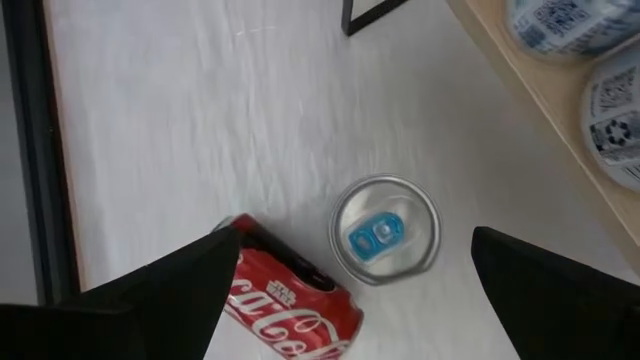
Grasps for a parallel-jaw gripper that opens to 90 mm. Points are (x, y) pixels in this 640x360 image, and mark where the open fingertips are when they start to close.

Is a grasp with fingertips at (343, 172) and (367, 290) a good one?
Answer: Yes

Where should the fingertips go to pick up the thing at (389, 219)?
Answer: [[353, 292], [396, 165]]

